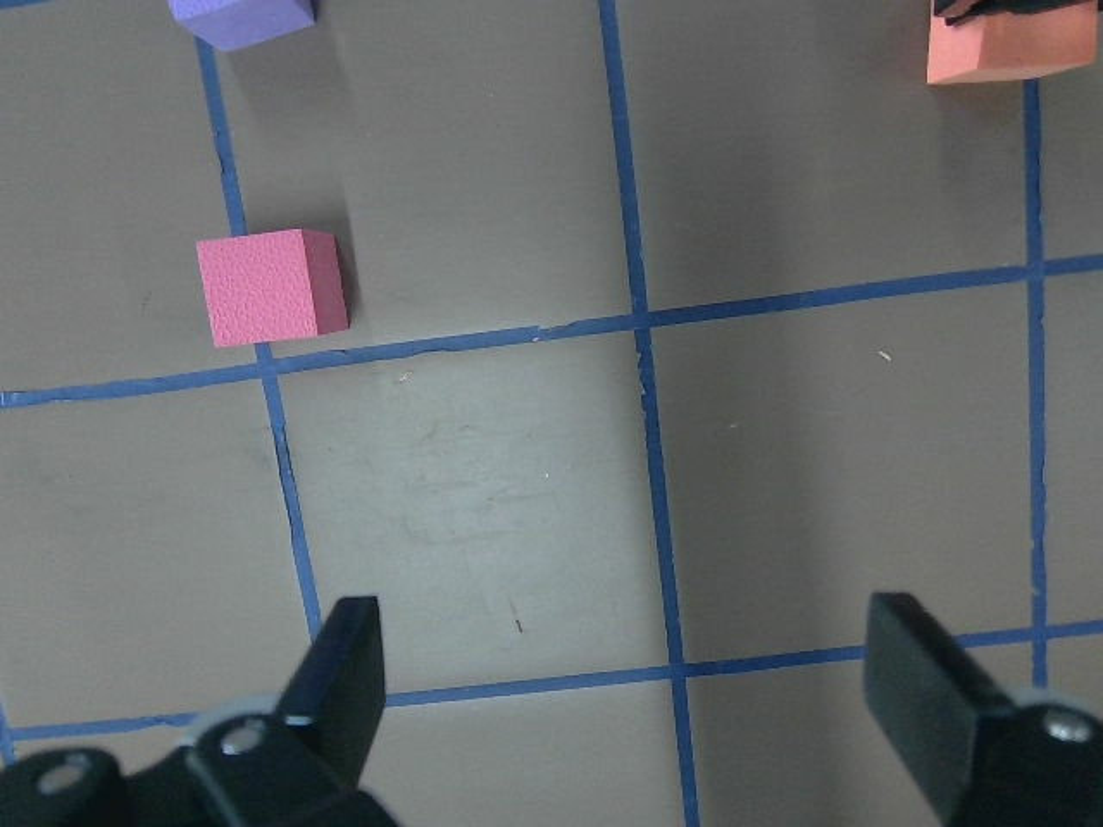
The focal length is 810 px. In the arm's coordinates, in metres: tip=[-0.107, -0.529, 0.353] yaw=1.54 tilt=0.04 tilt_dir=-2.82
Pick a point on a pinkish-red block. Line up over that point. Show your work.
Pinkish-red block: pixel (269, 283)
Going straight down, the gripper lands at: (605, 378)
Error right in the picture ≈ -0.185 m
Error up in the picture ≈ 0.063 m
Picture right, in the arm's axes = (cos(yaw), sin(yaw)) = (cos(1.54), sin(1.54)) = (0.031, 1.000)
Picture up, in the arm's axes = (-sin(yaw), cos(yaw)) = (-1.000, 0.031)
Move = error right × picture right + error up × picture up = -0.185 × (0.031, 1.000) + 0.063 × (-1.000, 0.031) = (-0.069, -0.183) m
Target = tip + move = (-0.107, -0.529) + (-0.069, -0.183) = (-0.176, -0.712) m
Distance to move = √((-0.069)² + (-0.183)²) = 0.196 m
Lined up before the move (within 0.02 m)? 0.196 ≥ 0.02, so no
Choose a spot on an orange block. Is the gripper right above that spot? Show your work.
Orange block: pixel (993, 47)
Going straight down, the gripper lands at: (605, 378)
Error right in the picture ≈ 0.200 m
Error up in the picture ≈ 0.175 m
Picture right, in the arm's axes = (cos(yaw), sin(yaw)) = (cos(1.54), sin(1.54)) = (0.031, 1.000)
Picture up, in the arm's axes = (-sin(yaw), cos(yaw)) = (-1.000, 0.031)
Move = error right × picture right + error up × picture up = 0.200 × (0.031, 1.000) + 0.175 × (-1.000, 0.031) = (-0.169, 0.205) m
Target = tip + move = (-0.107, -0.529) + (-0.169, 0.205) = (-0.276, -0.324) m
Distance to move = √((-0.169)² + 0.205²) = 0.266 m
Lined up (within 0.02 m)? 0.266 ≥ 0.02, so no
